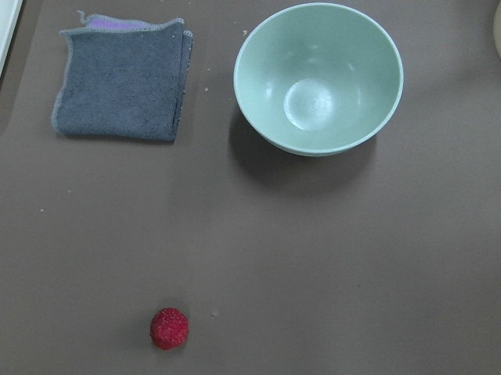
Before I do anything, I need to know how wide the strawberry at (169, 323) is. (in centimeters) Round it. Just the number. 3
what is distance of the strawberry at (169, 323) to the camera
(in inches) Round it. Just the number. 11
